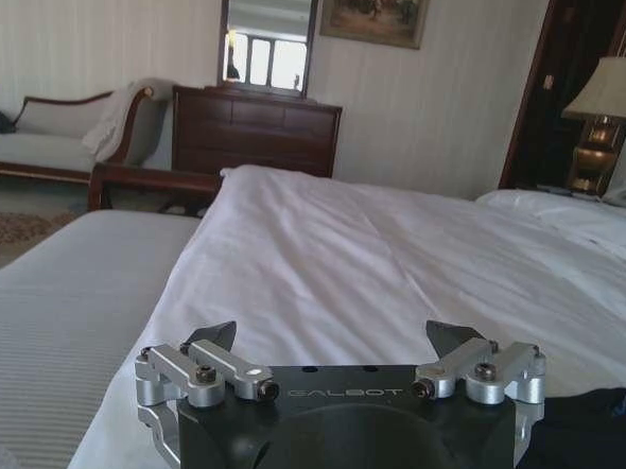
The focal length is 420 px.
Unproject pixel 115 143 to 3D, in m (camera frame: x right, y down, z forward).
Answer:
(-1.265, -0.580, 2.641)

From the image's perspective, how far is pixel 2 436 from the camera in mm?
523

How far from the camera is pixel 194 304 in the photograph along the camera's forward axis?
573mm

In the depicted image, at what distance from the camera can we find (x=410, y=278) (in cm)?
73.2

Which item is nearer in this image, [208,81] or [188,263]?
[188,263]

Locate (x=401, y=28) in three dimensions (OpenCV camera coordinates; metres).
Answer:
(0.695, -1.621, 3.258)

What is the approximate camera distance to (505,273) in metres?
0.84

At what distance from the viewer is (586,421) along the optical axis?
42.2 centimetres

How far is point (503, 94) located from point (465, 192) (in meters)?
0.87

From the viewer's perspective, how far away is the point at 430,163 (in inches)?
142.61

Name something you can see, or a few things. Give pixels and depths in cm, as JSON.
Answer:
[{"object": "shirt", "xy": [594, 420], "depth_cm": 42.6}]

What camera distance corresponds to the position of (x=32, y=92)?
3159 mm

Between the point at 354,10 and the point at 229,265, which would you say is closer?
the point at 229,265

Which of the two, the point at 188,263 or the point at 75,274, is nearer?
the point at 188,263

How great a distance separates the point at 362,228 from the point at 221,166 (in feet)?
7.31

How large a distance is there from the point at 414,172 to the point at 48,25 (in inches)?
120.87

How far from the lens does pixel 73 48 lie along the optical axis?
3.10 m

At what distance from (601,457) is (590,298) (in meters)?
0.50
